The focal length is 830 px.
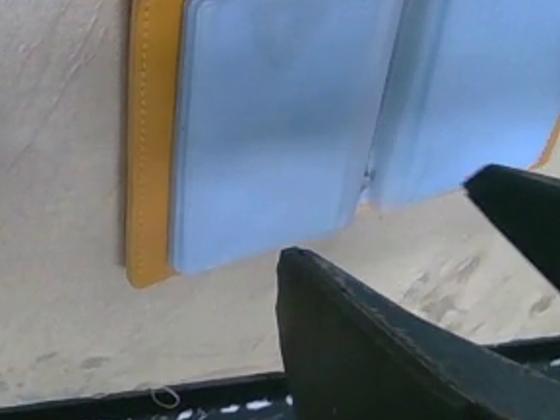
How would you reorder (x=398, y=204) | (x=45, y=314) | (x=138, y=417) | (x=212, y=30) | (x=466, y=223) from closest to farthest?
(x=212, y=30)
(x=45, y=314)
(x=398, y=204)
(x=138, y=417)
(x=466, y=223)

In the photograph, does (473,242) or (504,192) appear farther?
(473,242)

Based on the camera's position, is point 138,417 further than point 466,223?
No

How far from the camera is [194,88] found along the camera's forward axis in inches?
8.21

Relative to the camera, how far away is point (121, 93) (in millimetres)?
208

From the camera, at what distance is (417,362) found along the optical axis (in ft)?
0.325

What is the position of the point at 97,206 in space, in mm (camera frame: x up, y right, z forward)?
(1, -51, 230)

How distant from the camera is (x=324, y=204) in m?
0.265

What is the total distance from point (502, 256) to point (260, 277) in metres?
0.119

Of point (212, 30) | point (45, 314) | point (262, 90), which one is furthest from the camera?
point (45, 314)

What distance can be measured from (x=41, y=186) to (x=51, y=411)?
0.104m

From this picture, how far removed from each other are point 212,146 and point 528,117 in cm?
11.5

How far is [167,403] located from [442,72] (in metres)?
0.155

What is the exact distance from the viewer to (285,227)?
0.860 feet

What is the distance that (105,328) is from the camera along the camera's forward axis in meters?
0.268

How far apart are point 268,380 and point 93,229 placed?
131 millimetres

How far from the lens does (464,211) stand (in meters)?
0.329

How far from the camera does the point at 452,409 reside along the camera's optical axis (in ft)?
0.286

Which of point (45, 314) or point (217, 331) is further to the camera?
point (217, 331)

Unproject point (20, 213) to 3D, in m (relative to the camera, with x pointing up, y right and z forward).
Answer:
(-0.002, -0.069, 0.217)

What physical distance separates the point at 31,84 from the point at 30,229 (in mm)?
49

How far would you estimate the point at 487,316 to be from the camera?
39.7 cm

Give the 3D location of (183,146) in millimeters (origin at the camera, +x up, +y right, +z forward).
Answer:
(17, -26, 220)
